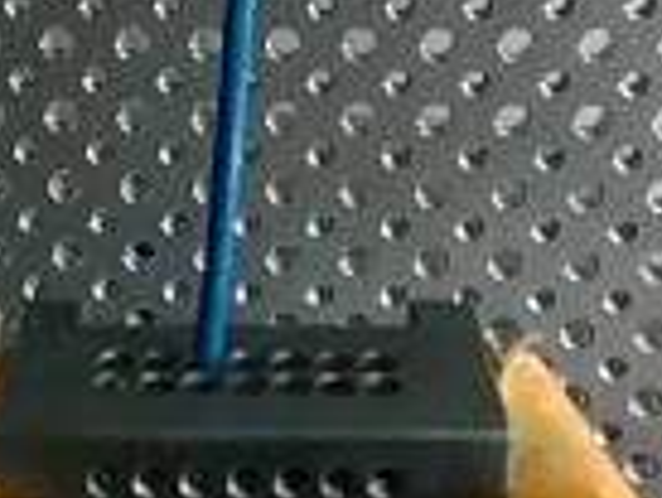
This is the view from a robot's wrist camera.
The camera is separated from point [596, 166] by 388 mm.
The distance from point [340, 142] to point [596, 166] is 67 mm.
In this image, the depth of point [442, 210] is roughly 393 mm.
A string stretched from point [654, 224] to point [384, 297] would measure 74 mm.
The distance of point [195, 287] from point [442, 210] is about 71 mm.
